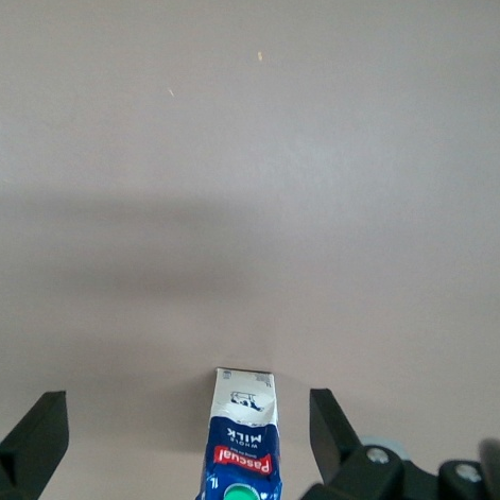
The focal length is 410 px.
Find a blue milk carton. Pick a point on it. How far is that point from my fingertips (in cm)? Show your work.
Where the fingertips would meet: at (188, 396), depth ≈ 16.4 cm
Blue milk carton: at (242, 447), depth ≈ 40.1 cm
Forward = object depth - fingertip depth = 40.1 - 16.4 = 23.7 cm
Right of the fingertips ≈ 3.7 cm
Down from the fingertips ≈ 13.7 cm
Distance = sqrt(forward^2 + right^2 + down^2) = sqrt(23.7^2 + 3.7^2 + 13.7^2) = 27.6 cm
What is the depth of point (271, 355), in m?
0.540
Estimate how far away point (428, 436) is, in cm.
54.5
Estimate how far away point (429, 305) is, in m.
0.519
